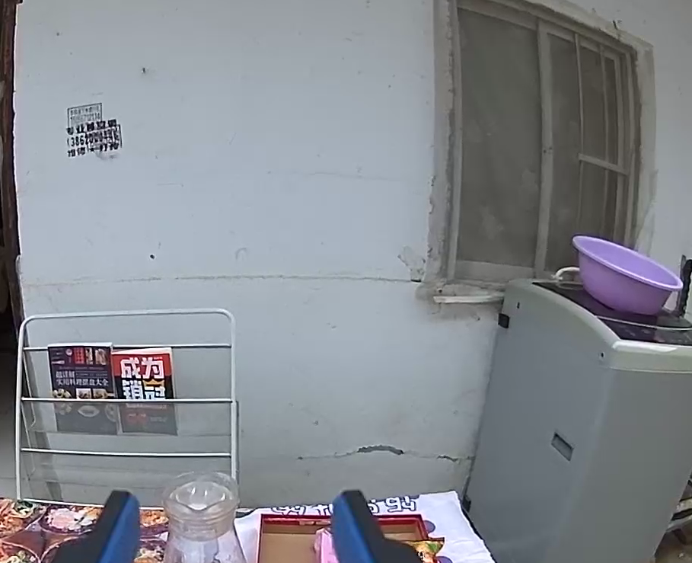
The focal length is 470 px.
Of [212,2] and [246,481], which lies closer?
[212,2]

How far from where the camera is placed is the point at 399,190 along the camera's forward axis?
132.1cm

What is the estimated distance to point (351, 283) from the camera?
134.3cm

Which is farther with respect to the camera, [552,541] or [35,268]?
[35,268]

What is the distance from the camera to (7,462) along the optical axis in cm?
149.7

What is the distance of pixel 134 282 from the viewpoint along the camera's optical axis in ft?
3.988

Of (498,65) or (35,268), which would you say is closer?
(35,268)

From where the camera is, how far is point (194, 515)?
470mm

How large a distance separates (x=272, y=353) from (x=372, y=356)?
11.84 inches

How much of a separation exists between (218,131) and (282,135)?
168 millimetres

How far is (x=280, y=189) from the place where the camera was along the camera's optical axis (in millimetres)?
1253

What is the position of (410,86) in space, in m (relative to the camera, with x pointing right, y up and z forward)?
(0.208, 0.564, 1.266)

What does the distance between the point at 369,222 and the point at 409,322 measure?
0.318 metres

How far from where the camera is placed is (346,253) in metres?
1.324

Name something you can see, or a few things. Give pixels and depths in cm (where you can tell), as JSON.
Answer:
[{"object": "white wire rack", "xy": [141, 401]}, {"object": "orange packet", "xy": [429, 551]}, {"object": "grey washing machine", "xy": [585, 444], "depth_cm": 96.0}, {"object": "purple basin", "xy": [623, 276], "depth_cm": 104.0}]

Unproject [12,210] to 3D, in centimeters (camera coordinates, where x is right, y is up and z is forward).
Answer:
(-93.6, 25.6, 109.9)

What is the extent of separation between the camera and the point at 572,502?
968mm

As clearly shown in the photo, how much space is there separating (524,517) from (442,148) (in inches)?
41.79
